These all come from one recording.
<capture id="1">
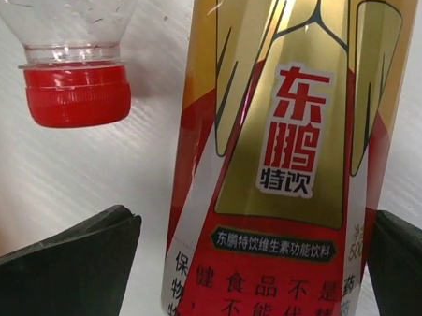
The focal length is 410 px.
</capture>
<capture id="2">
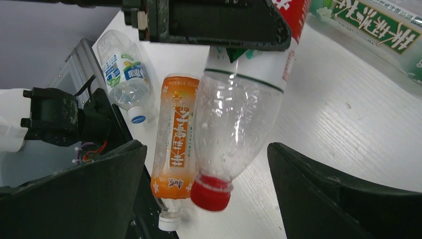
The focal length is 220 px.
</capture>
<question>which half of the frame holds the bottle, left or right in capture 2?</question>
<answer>Left.</answer>
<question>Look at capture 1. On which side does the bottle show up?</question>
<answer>Right.</answer>
